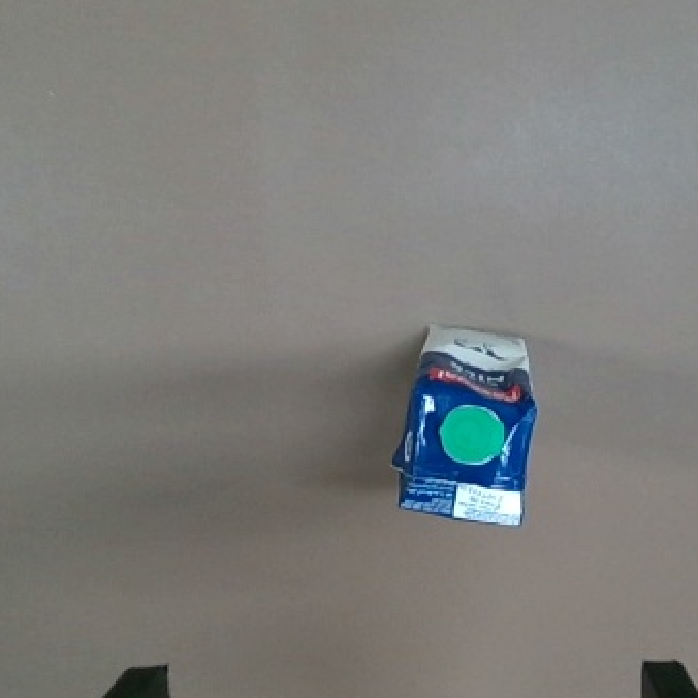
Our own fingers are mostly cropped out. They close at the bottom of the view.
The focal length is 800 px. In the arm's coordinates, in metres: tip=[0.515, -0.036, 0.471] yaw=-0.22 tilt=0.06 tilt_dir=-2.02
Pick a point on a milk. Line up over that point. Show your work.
Milk: pixel (465, 428)
Going straight down, the gripper lands at: (441, 406)
Gap right in the image ≈ 0.014 m
Gap up in the image ≈ -0.010 m
Image right, in the arm's axes = (cos(yaw), sin(yaw)) = (cos(-0.22), sin(-0.22)) = (0.976, -0.218)
Image up, in the arm's axes = (-sin(yaw), cos(yaw)) = (0.218, 0.976)
Move = gap right * image right + gap up * image up = 0.014 * (0.976, -0.218) + (-0.010) * (0.218, 0.976) = (0.011, -0.013) m
Goal = tip + move = (0.515, -0.036) + (0.011, -0.013) = (0.526, -0.049) m
Length of the move = sqrt(0.011^2 + (-0.013)^2) = 0.017 m
Lined up to begin with (within 0.02 m)? 0.017 < 0.02, so yes
